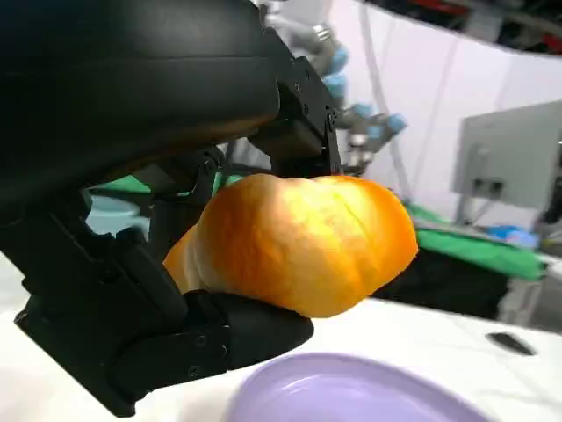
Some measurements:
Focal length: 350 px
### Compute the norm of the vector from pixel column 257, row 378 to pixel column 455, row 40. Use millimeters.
2150 mm.

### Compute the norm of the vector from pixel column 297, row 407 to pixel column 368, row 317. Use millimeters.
257 mm.

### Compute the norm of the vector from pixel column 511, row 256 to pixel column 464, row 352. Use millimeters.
420 mm.

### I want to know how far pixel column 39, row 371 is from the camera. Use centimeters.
24.4 cm.

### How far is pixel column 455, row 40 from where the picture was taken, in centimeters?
186.2 cm.

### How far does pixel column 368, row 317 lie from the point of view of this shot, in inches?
19.1 in.

